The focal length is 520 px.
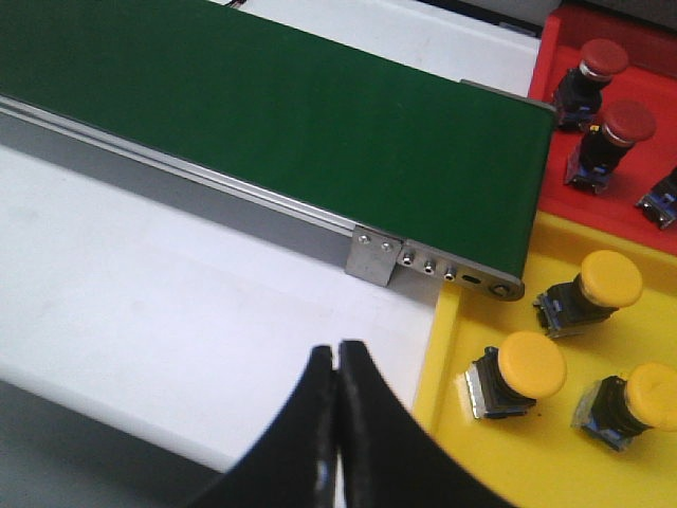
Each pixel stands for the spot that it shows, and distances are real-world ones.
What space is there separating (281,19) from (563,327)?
39.2 cm

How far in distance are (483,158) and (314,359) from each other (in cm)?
29.7

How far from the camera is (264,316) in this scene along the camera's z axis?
14.68 inches

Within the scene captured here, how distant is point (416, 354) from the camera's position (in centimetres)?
37.0

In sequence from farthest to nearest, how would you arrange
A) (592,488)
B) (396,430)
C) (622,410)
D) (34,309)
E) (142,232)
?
1. (142,232)
2. (34,309)
3. (592,488)
4. (622,410)
5. (396,430)

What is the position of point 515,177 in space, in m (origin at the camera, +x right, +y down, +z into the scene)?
(0.126, -0.045, 0.364)

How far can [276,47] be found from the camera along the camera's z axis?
0.406 meters

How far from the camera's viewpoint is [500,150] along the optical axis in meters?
0.374

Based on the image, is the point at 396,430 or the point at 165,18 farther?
the point at 165,18

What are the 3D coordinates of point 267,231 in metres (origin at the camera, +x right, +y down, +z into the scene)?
(-0.053, -0.008, 0.407)

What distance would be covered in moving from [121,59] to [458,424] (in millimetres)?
353

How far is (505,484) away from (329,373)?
28.5 centimetres

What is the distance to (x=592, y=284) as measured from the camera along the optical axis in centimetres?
31.9

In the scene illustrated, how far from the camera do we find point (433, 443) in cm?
7.6

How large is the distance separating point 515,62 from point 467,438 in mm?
368

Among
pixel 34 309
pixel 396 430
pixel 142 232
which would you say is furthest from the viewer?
pixel 142 232

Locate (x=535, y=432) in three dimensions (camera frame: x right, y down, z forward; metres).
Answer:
(0.133, 0.126, 0.347)

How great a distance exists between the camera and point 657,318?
1.295ft

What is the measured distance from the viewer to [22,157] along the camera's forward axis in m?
0.427

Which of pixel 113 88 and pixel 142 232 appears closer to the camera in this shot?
pixel 113 88

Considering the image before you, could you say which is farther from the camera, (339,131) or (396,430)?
(339,131)

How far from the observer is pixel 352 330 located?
374 millimetres

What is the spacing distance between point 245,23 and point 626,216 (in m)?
0.348
